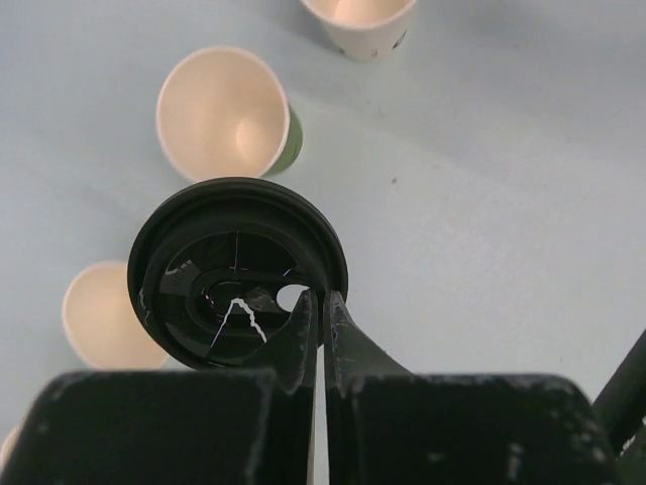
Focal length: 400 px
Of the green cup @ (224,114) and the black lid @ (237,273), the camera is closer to the black lid.
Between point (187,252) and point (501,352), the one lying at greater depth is point (501,352).
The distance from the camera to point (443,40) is 321 millimetres.
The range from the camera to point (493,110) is 324 millimetres.
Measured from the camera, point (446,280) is 350 millimetres away.
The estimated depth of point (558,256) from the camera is 334 millimetres.
